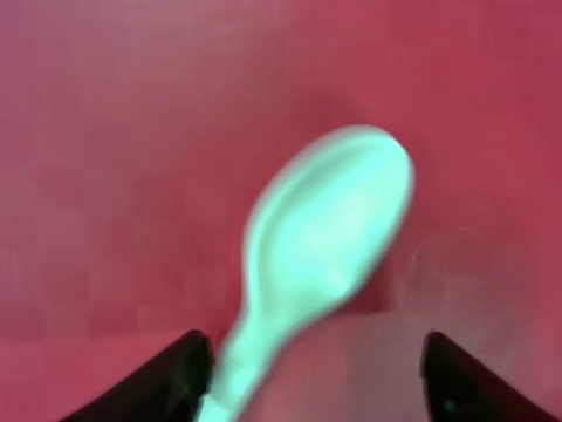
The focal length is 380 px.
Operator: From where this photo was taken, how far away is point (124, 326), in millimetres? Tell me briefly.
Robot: The estimated depth of point (124, 326) from the camera is 111 mm.
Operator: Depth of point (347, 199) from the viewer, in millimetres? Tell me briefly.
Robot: From the viewpoint of this photo, point (347, 199) is 103 mm away.
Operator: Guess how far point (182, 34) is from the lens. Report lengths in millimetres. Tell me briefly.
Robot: From where the picture was taken, point (182, 34) is about 98 mm away.
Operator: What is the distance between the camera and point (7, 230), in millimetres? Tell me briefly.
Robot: Seen from the camera, point (7, 230) lies at a depth of 107 mm.
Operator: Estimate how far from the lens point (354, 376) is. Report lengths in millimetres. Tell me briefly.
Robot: Along the camera's viewing axis, point (354, 376) is 114 mm out.
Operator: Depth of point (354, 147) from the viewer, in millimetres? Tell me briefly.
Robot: Looking through the camera, point (354, 147) is about 101 mm away.
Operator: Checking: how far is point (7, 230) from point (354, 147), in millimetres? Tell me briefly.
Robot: Between point (7, 230) and point (354, 147), the distance is 95 mm.
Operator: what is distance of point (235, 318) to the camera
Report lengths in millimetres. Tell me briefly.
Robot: From where the picture was taken, point (235, 318) is about 111 mm away.
